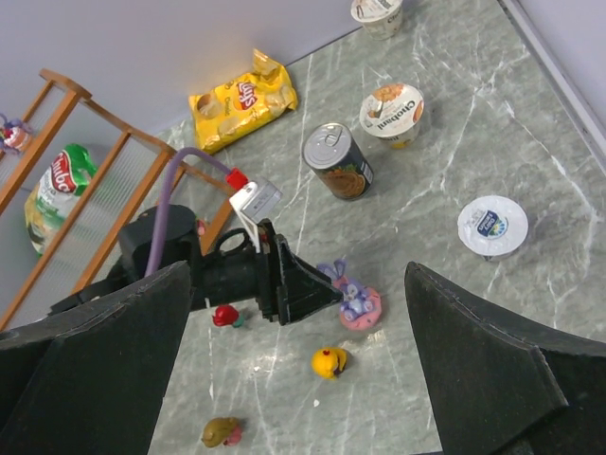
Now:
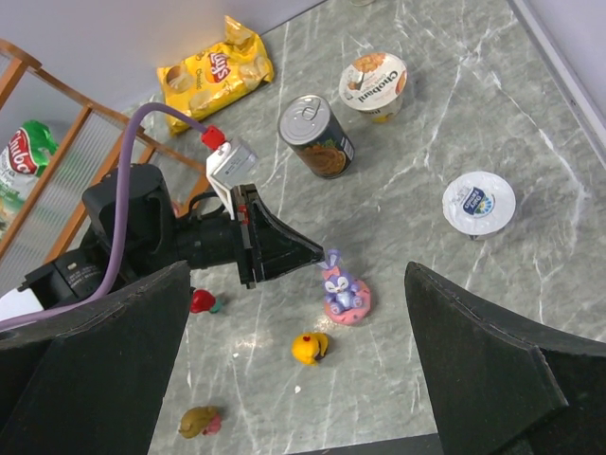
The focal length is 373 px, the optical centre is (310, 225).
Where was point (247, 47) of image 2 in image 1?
[273, 78]
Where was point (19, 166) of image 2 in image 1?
[60, 185]
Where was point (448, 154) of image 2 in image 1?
[463, 179]
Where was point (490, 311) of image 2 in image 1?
on the gripper
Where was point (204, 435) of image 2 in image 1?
[225, 446]
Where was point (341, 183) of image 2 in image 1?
[360, 205]
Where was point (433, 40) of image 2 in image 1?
[449, 71]
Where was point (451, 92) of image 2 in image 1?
[466, 120]
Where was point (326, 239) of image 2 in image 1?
[345, 258]
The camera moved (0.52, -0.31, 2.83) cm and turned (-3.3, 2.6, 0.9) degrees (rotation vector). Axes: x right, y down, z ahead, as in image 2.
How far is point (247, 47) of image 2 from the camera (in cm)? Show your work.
Match in image 1: (273, 78)
Lens distortion: small
Corrected for the turn = (273, 78) rotated by (3.3, -2.6, -0.9) degrees = (252, 52)
Shift in x = 252 - 247 = 5 px, too small to triangulate
Depth: about 68.6 cm
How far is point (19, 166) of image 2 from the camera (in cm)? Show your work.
Match in image 1: (60, 185)
Lens distortion: small
Corrected for the turn = (60, 185) rotated by (3.3, -2.6, -0.9) degrees = (32, 166)
Shift in x = 32 - 19 = 13 px
Pixels from centre = 32 - 310 = -278 px
Depth = (focal length * move right - pixels from centre * move ahead) / shift = (373 * 0.52 - (-278) * 2.83) / 13 = (193.96 - (-786.74)) / 13 = 980.7 / 13 = 75.4 cm
